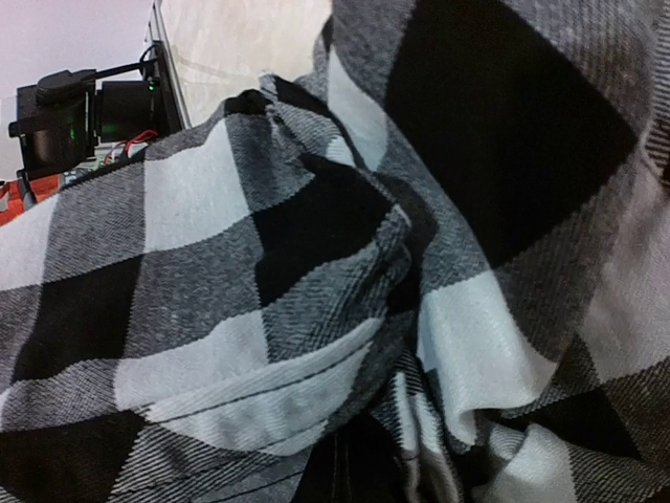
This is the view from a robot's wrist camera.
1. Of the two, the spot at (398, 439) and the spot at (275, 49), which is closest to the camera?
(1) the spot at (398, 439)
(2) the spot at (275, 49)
1
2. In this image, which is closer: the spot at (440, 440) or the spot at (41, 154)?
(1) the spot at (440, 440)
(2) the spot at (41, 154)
1
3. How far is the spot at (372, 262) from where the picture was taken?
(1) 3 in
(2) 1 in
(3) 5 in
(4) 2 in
1
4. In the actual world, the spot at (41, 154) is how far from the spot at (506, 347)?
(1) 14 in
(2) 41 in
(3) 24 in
1
